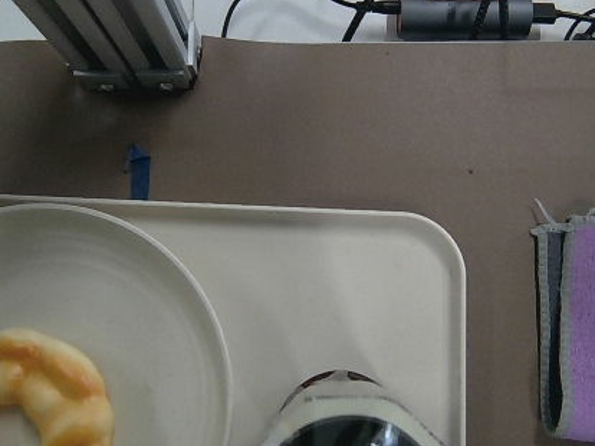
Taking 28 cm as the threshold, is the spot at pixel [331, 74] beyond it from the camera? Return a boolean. True
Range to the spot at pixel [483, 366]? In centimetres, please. 35.1 cm
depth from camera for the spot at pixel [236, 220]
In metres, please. 0.367 m
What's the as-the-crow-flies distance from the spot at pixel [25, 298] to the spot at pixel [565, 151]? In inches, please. 12.1 in
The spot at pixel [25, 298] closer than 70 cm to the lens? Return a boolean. True
